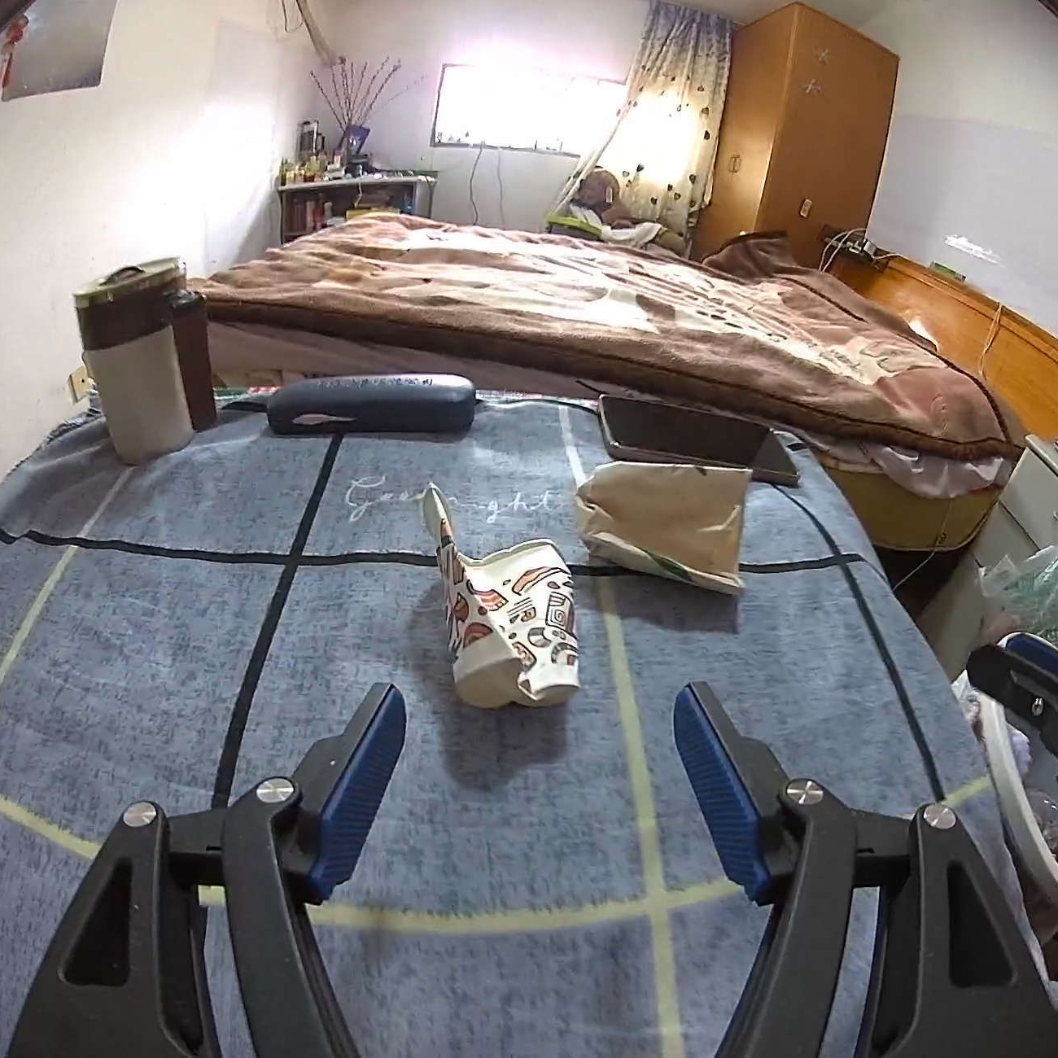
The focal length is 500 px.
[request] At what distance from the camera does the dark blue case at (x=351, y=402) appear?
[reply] Approximately 0.306 metres.
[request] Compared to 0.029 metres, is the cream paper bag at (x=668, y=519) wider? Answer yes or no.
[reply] Yes.
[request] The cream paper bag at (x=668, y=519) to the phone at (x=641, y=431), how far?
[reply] Approximately 0.130 metres.
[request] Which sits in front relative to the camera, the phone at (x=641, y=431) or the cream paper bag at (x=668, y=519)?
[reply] The cream paper bag.
